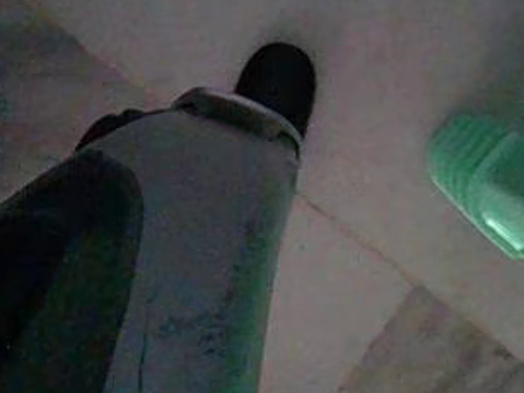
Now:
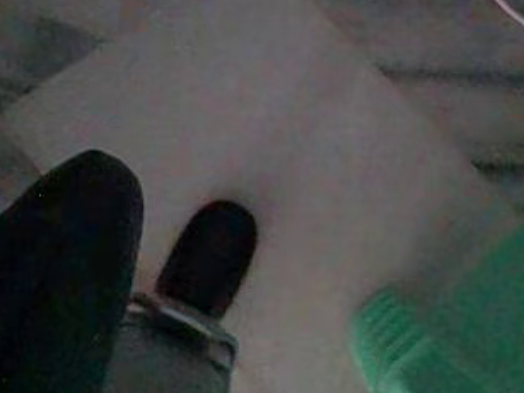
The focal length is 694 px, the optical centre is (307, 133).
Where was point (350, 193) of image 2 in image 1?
[408, 15]
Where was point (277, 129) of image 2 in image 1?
out of view
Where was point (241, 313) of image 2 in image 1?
[313, 158]
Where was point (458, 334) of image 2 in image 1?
out of view
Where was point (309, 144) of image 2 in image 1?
out of view
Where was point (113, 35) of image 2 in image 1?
out of view
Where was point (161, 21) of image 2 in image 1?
out of view
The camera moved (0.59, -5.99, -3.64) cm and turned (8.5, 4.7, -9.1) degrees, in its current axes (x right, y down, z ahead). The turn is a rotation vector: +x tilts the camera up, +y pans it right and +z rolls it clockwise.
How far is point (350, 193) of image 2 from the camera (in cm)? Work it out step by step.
Same point in image 1: (408, 15)
Lens distortion: small
Corrected for the turn = (408, 15) rotated by (-8.5, -4.7, 9.1) degrees = (359, 132)
Disparity in y = 132 - 193 = -61 px
Pixels from centre = 132 - 133 = -1 px
Depth = (focal length * move down - pixels from centre * move ahead) / disparity = (694 * (-5.99) - (-1) * (-3.64)) / (-61) = (-4157.06 - 3.64) / (-61) = -4160.7 / (-61) = 68.2 cm
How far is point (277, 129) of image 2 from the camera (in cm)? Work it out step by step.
Same point in image 1: out of view, so can't triangulate
Depth ~ 67.2 cm
